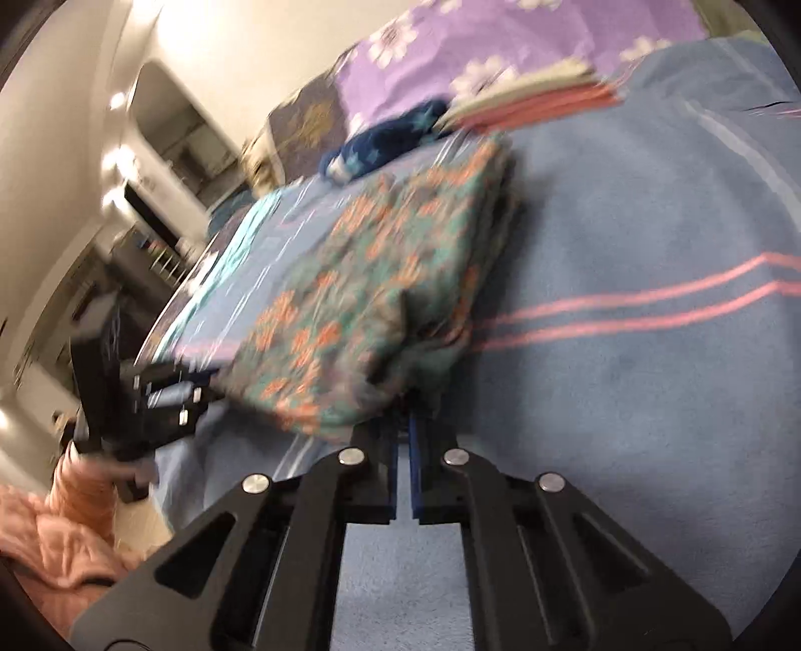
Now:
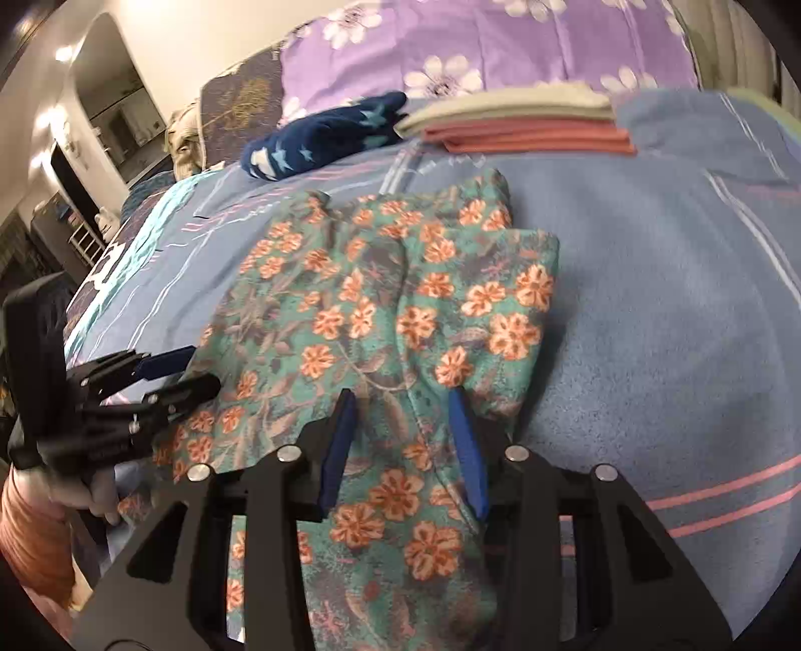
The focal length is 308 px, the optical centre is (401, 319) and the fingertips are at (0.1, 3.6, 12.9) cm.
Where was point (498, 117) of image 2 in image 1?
[511, 99]
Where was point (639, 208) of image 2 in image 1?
[620, 142]
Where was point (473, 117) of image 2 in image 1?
[492, 102]
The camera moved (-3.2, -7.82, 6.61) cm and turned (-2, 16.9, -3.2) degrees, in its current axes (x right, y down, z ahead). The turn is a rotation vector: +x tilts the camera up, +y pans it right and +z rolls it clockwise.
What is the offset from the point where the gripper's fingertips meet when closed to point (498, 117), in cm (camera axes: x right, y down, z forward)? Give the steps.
Match in image 1: (511, 99)
Lens distortion: too large to triangulate
Depth by eye ~ 23.7 cm
Right of the camera ~ 9.3 cm
Down from the camera ~ -19.2 cm
From the fingertips = (right, down, depth) - fingertips = (9.3, -19.2, 23.7) - (0.1, 3.6, 12.9) = (9.2, -22.8, 10.8) cm
Between the fingers? no
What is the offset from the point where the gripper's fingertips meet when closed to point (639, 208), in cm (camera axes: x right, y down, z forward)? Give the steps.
Match in image 1: (620, 142)
Lens distortion: too large to triangulate
Depth by eye ~ 15.3 cm
Right of the camera ~ 16.2 cm
Down from the camera ~ -7.6 cm
From the fingertips = (right, down, depth) - fingertips = (16.2, -7.6, 15.3) - (0.1, 3.6, 12.9) = (16.1, -11.2, 2.4) cm
Between the fingers? no
